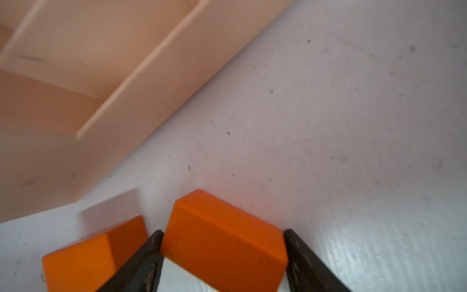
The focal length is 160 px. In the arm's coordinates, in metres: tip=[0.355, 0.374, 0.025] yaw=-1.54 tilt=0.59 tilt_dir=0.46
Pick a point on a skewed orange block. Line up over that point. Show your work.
Skewed orange block: pixel (229, 247)
Going straight down, the gripper lands at: (226, 238)
Error right in the image ≈ 0.006 m
Error up in the image ≈ 0.004 m
Image right, in the arm's axes = (cos(yaw), sin(yaw)) = (cos(-1.54), sin(-1.54)) = (0.031, -1.000)
Image up, in the arm's axes = (-sin(yaw), cos(yaw)) = (1.000, 0.031)
Move = error right * image right + error up * image up = 0.006 * (0.031, -1.000) + 0.004 * (1.000, 0.031) = (0.004, -0.006) m
Target = tip + move = (0.355, 0.374) + (0.004, -0.006) = (0.359, 0.368) m
Distance to move = sqrt(0.004^2 + (-0.006)^2) = 0.007 m
Lined up to begin with (within 0.02 m)? 0.007 < 0.02, so yes
